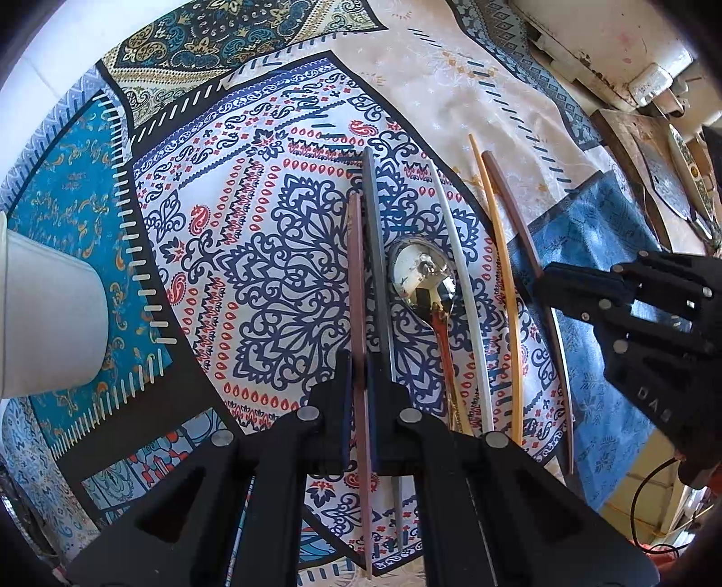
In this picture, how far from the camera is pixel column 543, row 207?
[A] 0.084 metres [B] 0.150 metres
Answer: B
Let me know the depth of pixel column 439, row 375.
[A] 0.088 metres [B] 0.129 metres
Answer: B
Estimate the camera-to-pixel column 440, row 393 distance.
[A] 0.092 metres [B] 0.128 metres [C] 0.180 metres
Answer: B
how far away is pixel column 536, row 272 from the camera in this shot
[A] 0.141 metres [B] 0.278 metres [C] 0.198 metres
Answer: A
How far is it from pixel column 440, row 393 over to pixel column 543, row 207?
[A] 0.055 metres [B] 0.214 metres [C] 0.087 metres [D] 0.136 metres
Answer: D
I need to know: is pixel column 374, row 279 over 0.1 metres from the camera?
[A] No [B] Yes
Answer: B
